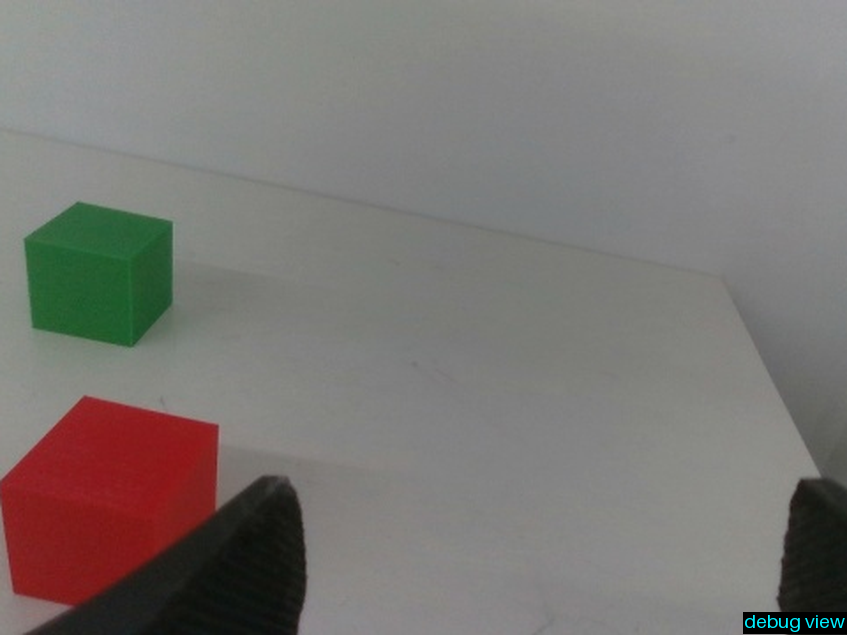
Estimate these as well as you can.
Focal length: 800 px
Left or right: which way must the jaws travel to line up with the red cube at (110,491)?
Left.
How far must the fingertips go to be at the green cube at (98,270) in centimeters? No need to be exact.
Approximately 36 cm.
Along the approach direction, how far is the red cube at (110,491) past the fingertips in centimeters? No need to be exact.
Approximately 13 cm.
